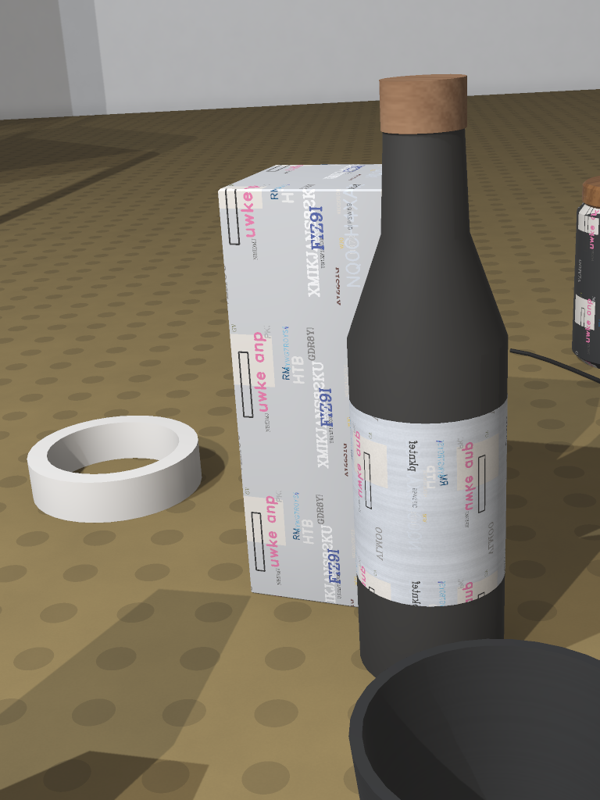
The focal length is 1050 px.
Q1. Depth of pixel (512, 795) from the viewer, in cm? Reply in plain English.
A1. 27.5 centimetres from the camera.

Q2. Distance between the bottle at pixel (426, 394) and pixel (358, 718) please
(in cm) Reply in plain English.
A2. Roughly 15.1 centimetres in a straight line.

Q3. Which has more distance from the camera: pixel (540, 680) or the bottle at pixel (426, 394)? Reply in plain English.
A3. The bottle at pixel (426, 394) is deeper.

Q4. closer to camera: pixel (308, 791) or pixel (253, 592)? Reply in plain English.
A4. Pixel (308, 791), I think.

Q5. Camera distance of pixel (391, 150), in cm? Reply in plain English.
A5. Close to 36.0 centimetres.

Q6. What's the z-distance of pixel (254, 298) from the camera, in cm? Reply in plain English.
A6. Pixel (254, 298) sits about 43.8 centimetres away.

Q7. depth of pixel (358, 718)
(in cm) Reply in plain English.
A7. I'd estimate 24.1 centimetres.

